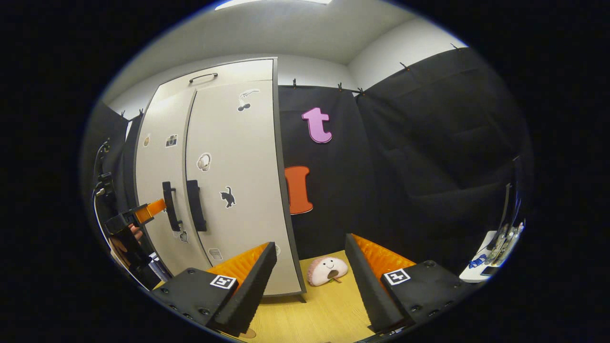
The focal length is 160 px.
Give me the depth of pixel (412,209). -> Somewhere near 814 millimeters.
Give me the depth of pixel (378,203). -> Somewhere near 1055 millimeters.
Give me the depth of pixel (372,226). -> Somewhere near 1032 millimeters.
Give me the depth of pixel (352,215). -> Somewhere near 1013 millimeters.
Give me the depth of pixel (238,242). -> Somewhere near 332 millimeters.
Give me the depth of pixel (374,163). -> Somewhere near 1062 millimeters.
